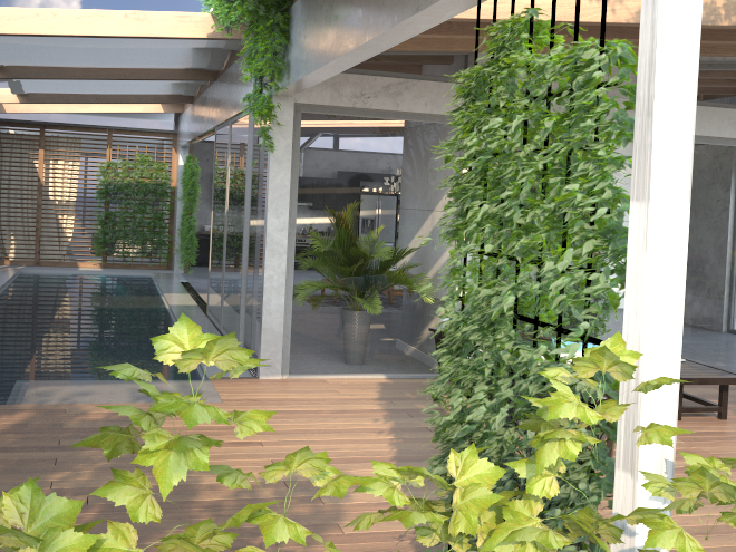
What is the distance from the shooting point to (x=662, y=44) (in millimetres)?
2792

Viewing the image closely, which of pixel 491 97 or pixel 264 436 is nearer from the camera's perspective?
pixel 491 97

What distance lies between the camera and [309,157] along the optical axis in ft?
31.3

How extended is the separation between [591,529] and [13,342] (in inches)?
409

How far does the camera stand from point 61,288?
59.0 ft

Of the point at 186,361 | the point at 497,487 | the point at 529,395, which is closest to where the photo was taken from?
the point at 186,361

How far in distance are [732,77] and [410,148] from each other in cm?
380

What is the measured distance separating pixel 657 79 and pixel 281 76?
601 centimetres

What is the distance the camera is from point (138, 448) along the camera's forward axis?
2.11 metres

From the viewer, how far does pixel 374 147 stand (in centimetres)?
970

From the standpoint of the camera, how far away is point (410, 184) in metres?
9.82

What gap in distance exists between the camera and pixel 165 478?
1.85 meters

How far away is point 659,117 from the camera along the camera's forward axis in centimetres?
281

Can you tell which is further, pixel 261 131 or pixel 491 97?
pixel 261 131

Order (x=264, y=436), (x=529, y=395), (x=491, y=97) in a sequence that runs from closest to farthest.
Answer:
(x=529, y=395) → (x=491, y=97) → (x=264, y=436)

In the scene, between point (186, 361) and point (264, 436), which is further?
point (264, 436)

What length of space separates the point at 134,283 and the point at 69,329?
21.8ft

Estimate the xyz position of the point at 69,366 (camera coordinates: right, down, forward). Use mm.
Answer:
(-3033, 914, 10281)

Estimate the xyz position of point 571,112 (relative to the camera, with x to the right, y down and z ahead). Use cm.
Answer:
(69, -56, 332)

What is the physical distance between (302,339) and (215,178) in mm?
5141

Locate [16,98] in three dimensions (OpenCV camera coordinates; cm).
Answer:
(-629, -318, 1790)

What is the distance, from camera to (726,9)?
7.99 m

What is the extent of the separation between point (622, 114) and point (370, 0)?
303cm
